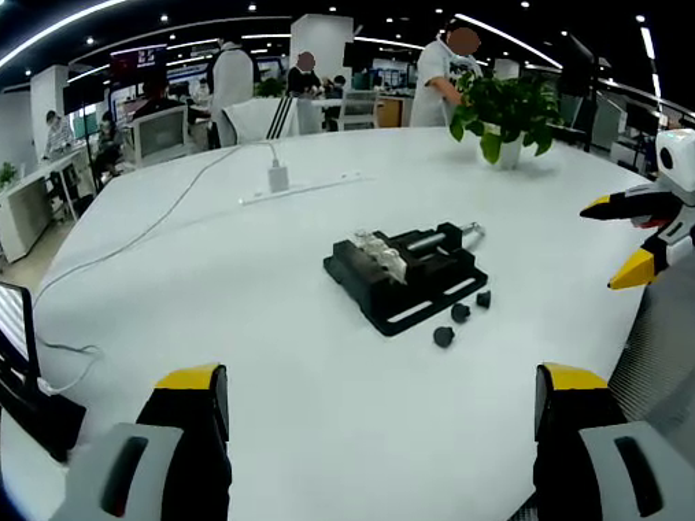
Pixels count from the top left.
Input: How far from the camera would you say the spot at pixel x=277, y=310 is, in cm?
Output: 28.6 centimetres
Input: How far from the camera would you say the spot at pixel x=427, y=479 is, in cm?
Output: 14.5 centimetres
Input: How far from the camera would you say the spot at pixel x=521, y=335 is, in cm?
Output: 24.1 centimetres
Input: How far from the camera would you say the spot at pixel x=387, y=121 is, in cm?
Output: 453.6 centimetres
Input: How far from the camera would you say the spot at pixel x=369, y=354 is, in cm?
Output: 23.9 centimetres
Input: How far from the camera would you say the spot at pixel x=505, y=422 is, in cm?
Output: 17.0 centimetres
